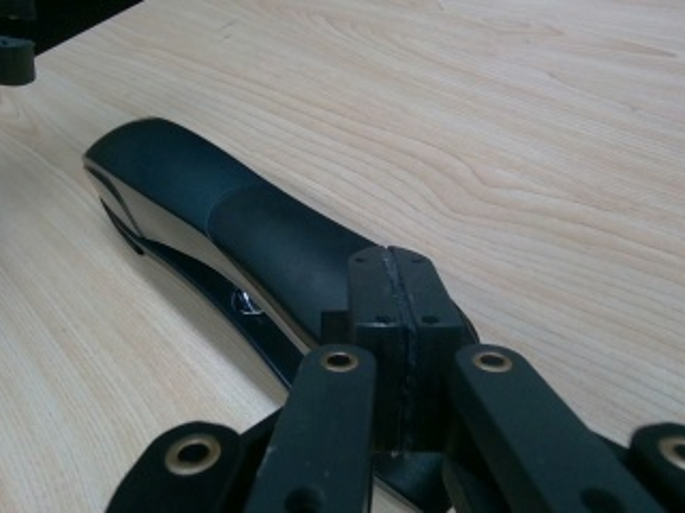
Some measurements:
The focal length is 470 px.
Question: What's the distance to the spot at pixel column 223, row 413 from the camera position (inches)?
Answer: 7.4 in

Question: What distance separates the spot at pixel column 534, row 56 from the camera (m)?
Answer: 0.310 m

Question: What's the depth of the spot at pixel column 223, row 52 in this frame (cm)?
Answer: 39.0 cm

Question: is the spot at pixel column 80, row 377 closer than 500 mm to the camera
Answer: Yes

